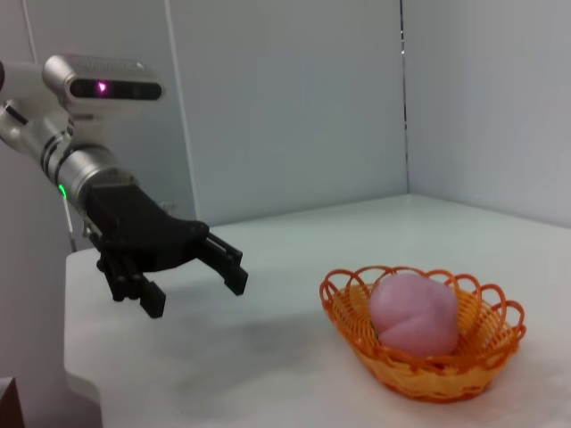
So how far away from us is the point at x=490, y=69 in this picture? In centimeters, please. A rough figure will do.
74 cm
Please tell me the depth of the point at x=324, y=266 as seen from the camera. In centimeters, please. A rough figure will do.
61 cm
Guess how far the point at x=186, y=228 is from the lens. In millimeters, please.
409 mm
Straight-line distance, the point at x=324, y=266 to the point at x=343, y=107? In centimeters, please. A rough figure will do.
37 cm
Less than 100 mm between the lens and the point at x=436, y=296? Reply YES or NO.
NO
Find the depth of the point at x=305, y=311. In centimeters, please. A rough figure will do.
49 cm
